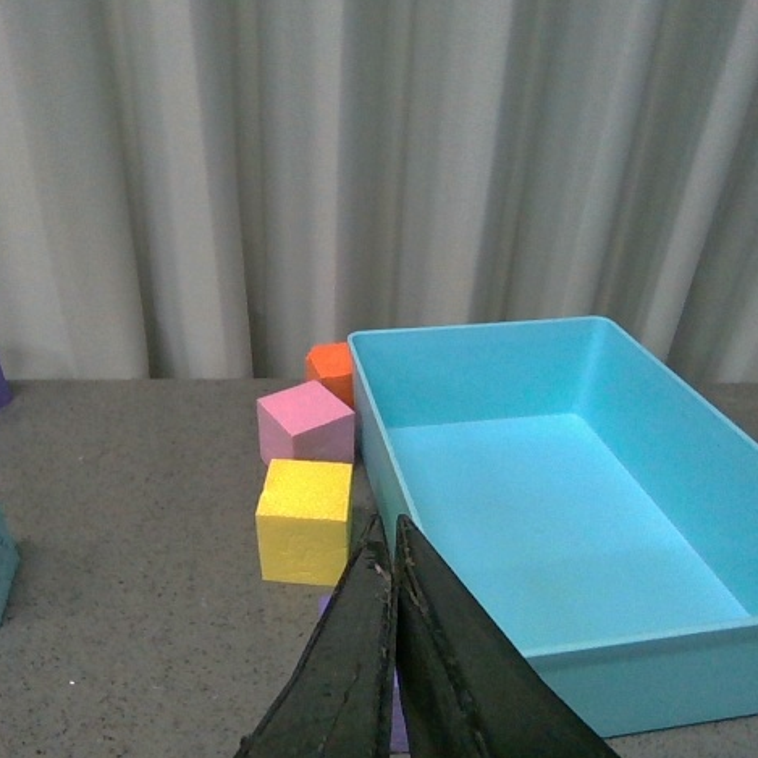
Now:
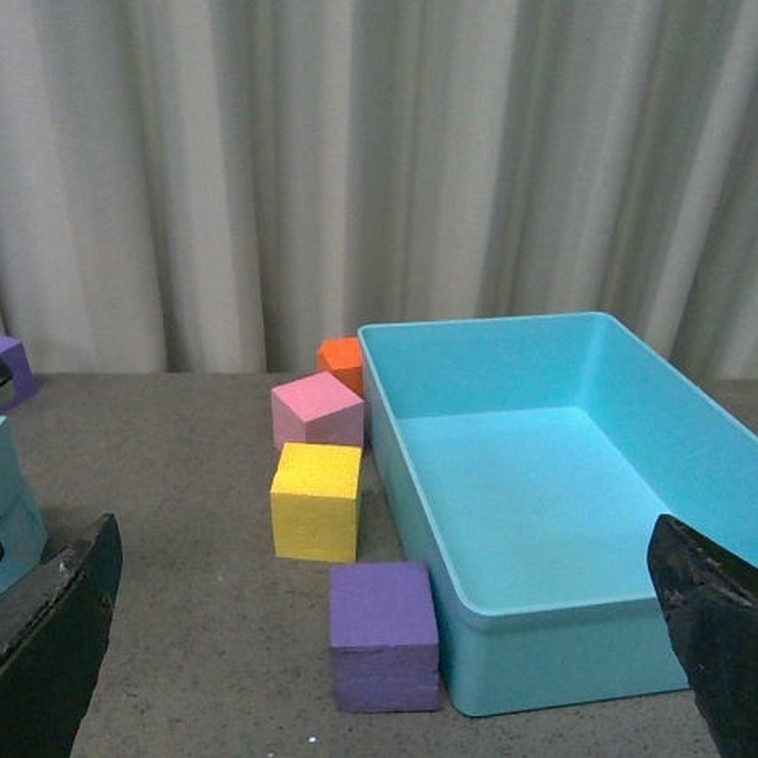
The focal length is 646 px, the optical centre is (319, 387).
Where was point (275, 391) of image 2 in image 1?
[261, 402]
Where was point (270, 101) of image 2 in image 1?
[254, 95]
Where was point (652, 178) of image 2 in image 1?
[651, 176]
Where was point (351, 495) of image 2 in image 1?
[341, 517]
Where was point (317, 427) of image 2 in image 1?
[305, 440]
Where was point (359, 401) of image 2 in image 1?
[349, 412]
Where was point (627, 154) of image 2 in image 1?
[627, 151]
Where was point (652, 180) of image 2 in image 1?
[651, 178]
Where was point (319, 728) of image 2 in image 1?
out of view
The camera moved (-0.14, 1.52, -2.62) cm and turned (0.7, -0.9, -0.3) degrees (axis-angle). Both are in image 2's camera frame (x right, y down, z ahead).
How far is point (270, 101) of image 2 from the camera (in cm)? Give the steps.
In image 1: (254, 95)
Lens distortion: small
With the camera's turn undone = (254, 95) rotated by (-0.7, 0.9, 0.3) degrees = (266, 105)
Disparity in x = 266 - 270 = -4 px, too small to triangulate
Depth by eye: about 62.4 cm
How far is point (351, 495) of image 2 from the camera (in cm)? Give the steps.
In image 1: (341, 517)
Lens distortion: small
With the camera's turn undone = (341, 517) rotated by (-0.7, 0.9, 0.3) degrees = (351, 525)
Disparity in y = 525 - 495 = 30 px
Pixels from centre = 525 - 387 = 138 px
Depth = (focal length * move down - pixels from centre * move ahead) / disparity = (646 * 1.52 - 138 * (-2.62)) / 30 = (981.92 - (-361.56)) / 30 = 1343.48 / 30 = 44.8 cm
